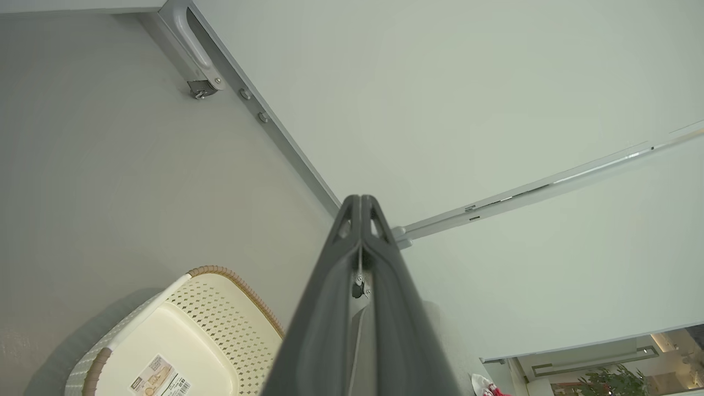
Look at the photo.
- lens-to-point at (333, 81) distance: 0.746 m
- the point at (110, 288) camera depth: 0.405 m
- shallower of the point at (371, 143) and the point at (232, 240): The point at (232, 240)
- measured depth of the point at (578, 344): 1.184 m
- the point at (259, 285) depth: 0.643 m
- sensor-to-point at (311, 77) distance: 0.750 m
